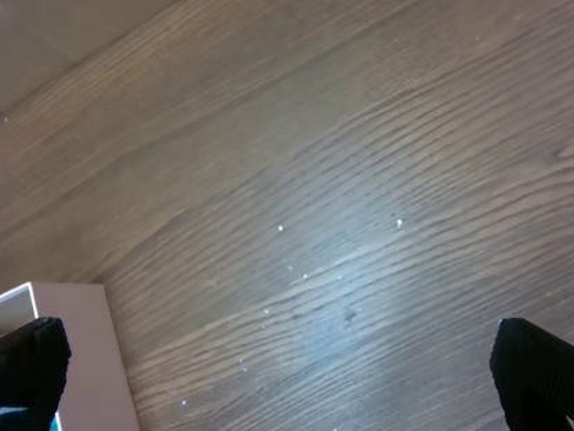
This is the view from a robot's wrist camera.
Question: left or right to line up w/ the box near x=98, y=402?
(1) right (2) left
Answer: 2

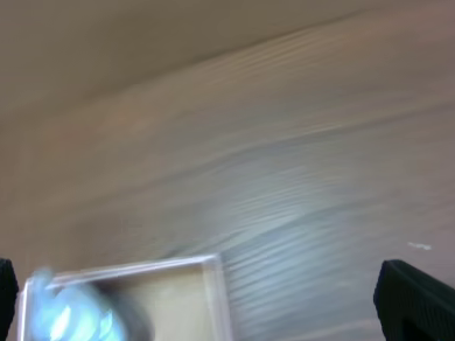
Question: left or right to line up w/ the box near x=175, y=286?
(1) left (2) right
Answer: 1

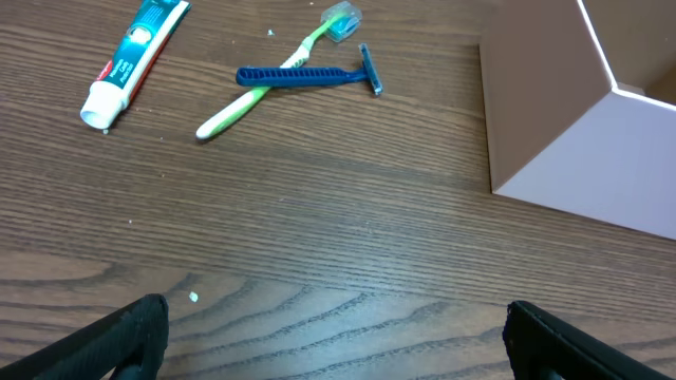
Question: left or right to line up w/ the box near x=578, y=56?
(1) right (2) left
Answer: 1

